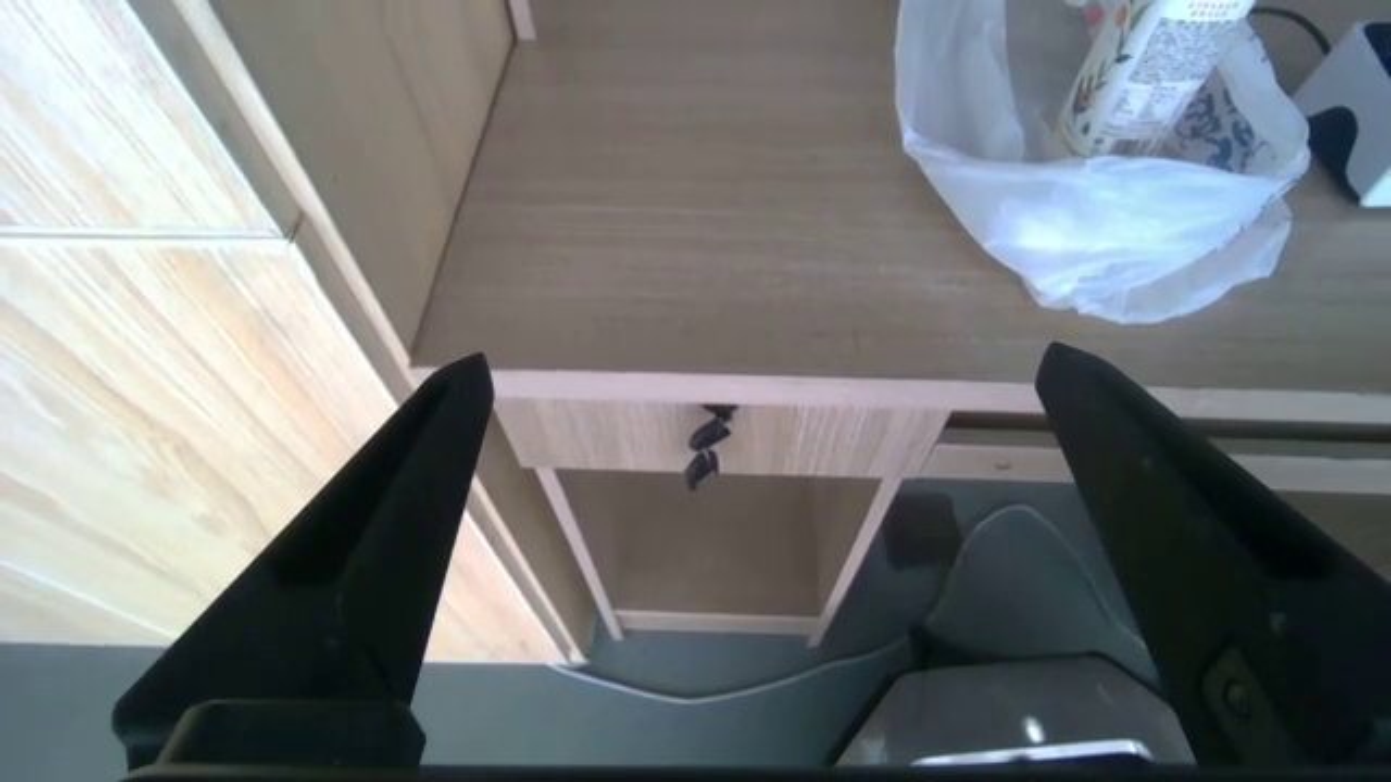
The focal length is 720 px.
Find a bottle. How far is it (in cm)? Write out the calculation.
Location: (1161, 44)
Edges: (1092, 49), (1197, 90)
Apparent span = √((1197 − 1092)² + (90 − 49)²) = 113 px
Real span ≈ 6.5 cm
Depth = focal length × real span / apparent span = 720 × 6.5 / 113 = 41.4 cm
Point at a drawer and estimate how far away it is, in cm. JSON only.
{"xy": [572, 435], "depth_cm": 48.4}
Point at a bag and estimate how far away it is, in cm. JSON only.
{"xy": [1133, 235], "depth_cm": 37.3}
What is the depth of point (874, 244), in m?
0.451
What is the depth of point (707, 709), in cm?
97.0
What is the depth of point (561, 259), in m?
0.441
